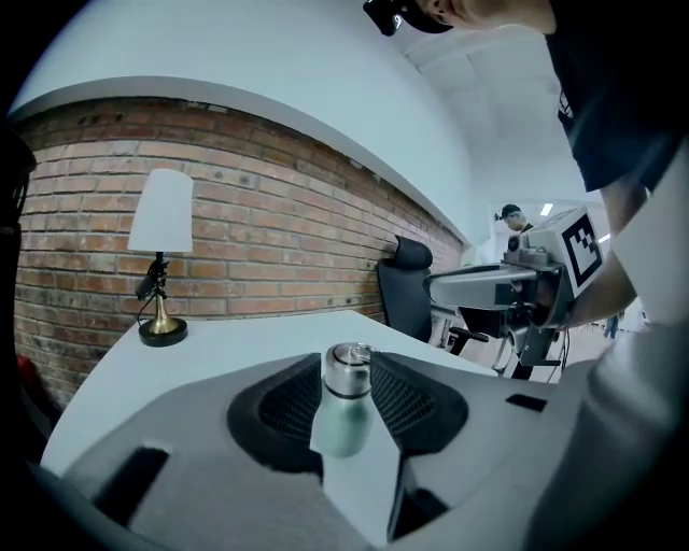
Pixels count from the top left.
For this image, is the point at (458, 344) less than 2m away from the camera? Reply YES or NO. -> YES
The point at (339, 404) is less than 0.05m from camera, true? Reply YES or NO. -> NO
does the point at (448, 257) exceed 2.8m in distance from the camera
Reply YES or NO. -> NO
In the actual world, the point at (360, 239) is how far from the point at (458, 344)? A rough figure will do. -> approximately 0.91m
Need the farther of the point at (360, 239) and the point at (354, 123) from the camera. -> the point at (360, 239)
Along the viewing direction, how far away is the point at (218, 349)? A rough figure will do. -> approximately 0.29m
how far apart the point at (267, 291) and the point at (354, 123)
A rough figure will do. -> approximately 0.70m
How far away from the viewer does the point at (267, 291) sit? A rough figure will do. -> approximately 0.52m
